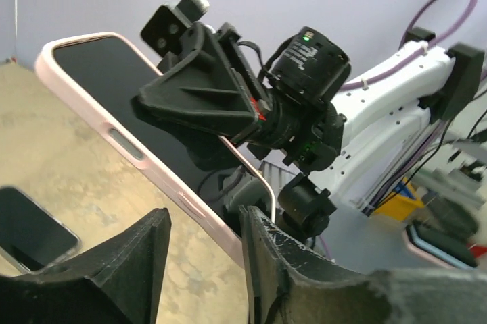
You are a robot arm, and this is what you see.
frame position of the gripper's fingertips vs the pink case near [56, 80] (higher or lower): lower
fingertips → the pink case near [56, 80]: 4 in
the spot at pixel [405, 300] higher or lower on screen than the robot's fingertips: lower
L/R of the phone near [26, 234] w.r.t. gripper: left
